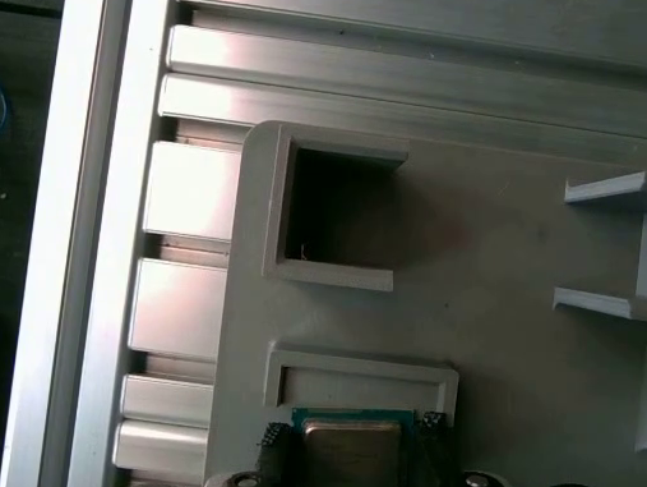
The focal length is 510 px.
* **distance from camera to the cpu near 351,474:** 15 cm
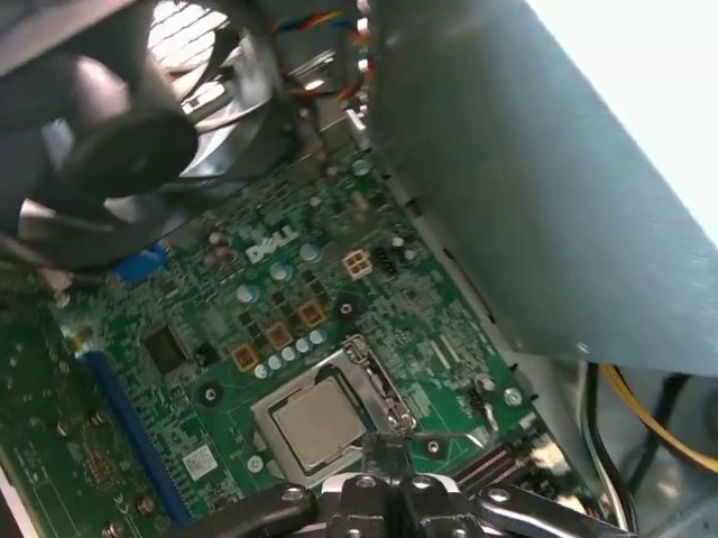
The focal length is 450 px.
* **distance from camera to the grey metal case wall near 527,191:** 12 cm
